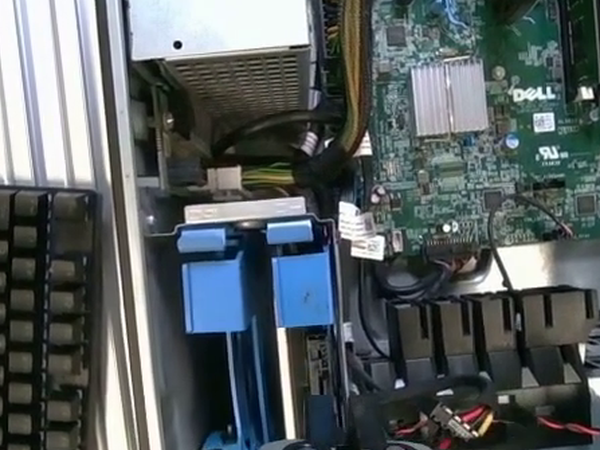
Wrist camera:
**Question:** Where along the depth axis is point <134, 26>, counting from the camera? Answer in mm. A rough figure will do. Spell it out.
**Answer:** one hundred eighty-seven millimetres

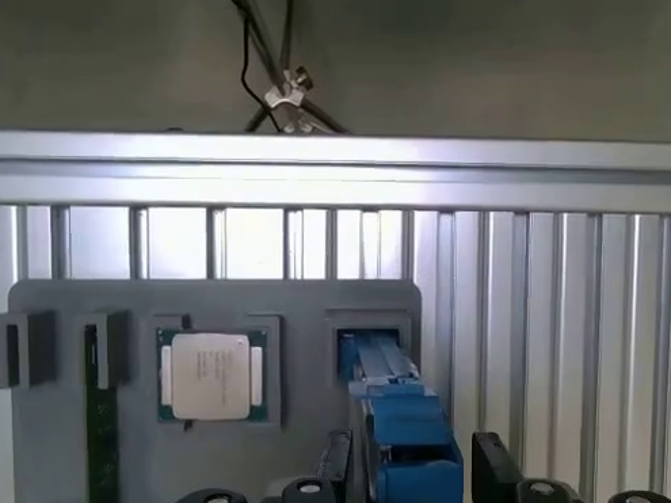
**Question:** Where along the depth axis is point <663, 53>, counting from the camera? Answer in mm. A rough figure will do. Spell it out.
**Answer:** one thousand ninety-nine millimetres

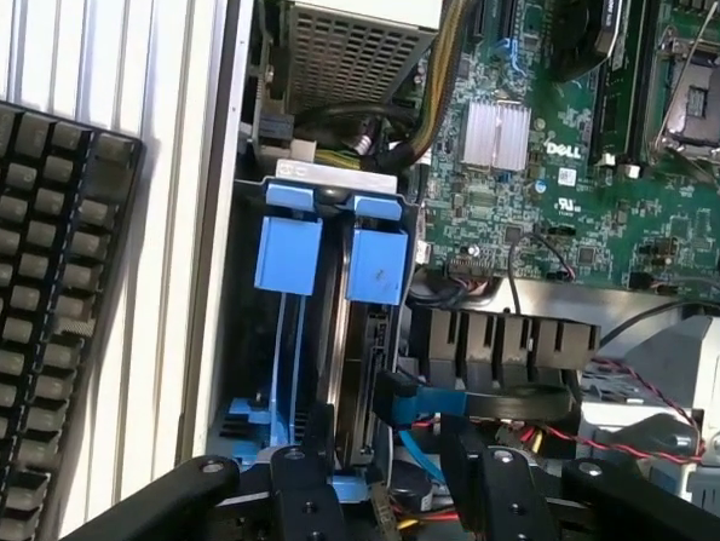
**Question:** Where along the depth axis is point <522, 194>, counting from the camera? Answer in mm. A rough figure will do. Spell it out.
**Answer:** three hundred thirty-five millimetres

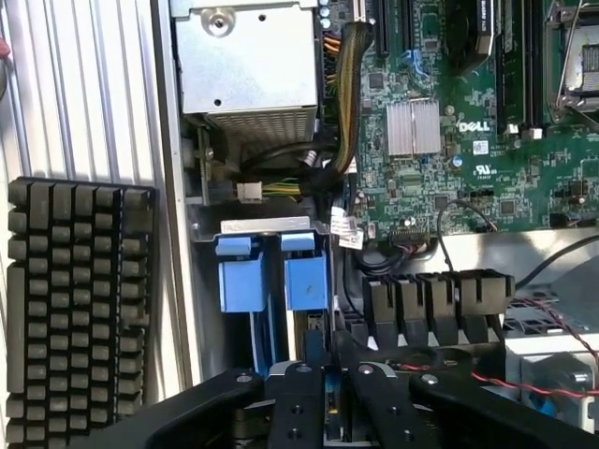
**Question:** Where along the depth axis is point <307, 46>, counting from the camera? Answer in mm. A rough figure will do. Spell it out.
**Answer:** one hundred sixty-eight millimetres

